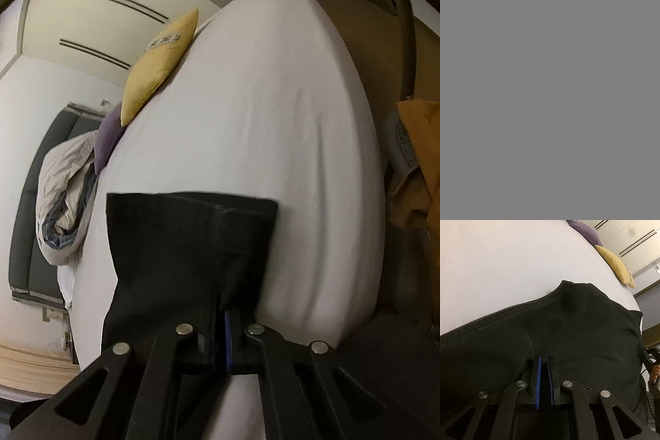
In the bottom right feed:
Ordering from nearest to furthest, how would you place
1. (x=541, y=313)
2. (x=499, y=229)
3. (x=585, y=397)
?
(x=585, y=397) → (x=541, y=313) → (x=499, y=229)

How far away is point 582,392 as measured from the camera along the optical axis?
7.0 cm

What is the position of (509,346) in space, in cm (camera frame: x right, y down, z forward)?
(-3.7, 1.6, 10.9)

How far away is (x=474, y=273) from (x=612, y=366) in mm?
288

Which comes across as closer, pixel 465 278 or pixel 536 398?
pixel 536 398

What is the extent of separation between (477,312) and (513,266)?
0.121m

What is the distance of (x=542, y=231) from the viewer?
0.374 metres

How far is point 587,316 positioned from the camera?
0.674ft

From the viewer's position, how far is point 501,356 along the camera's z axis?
102 mm

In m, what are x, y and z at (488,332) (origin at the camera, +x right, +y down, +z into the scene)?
(-0.056, 0.002, 0.101)

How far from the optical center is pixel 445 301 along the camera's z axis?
106mm

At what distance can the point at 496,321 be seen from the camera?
10.9cm

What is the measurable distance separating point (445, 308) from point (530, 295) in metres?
0.134

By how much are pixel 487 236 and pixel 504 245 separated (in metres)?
0.051

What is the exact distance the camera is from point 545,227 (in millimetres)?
418

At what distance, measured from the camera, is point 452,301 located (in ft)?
0.371

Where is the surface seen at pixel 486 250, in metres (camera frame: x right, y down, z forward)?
(-0.119, -0.152, 0.172)

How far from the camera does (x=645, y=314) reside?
2327 mm

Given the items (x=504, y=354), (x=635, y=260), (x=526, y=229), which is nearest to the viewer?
(x=504, y=354)

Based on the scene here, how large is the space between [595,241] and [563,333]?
3.888 feet

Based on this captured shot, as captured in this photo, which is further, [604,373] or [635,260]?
[635,260]

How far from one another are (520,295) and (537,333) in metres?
0.080

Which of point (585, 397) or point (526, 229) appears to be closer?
point (585, 397)
